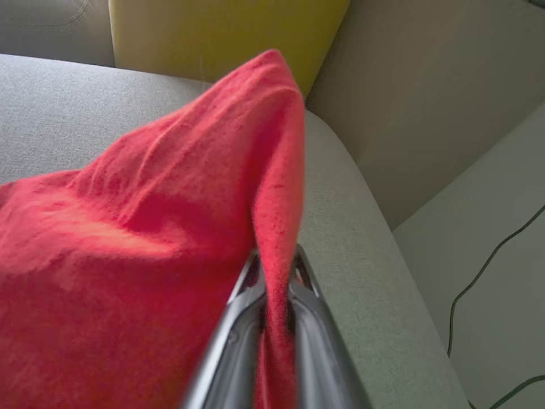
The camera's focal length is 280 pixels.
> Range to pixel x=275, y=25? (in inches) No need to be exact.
Roughly 14 inches from the viewpoint.
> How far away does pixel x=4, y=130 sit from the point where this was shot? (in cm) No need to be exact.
It's 21 centimeters away.
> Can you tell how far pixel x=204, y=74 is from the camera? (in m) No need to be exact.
Its depth is about 0.39 meters.
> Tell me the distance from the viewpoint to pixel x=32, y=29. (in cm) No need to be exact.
The depth is 37 centimeters.
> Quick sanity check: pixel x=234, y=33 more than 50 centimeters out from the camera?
Nope.
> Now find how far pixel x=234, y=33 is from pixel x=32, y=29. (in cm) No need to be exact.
Close to 28 centimeters.
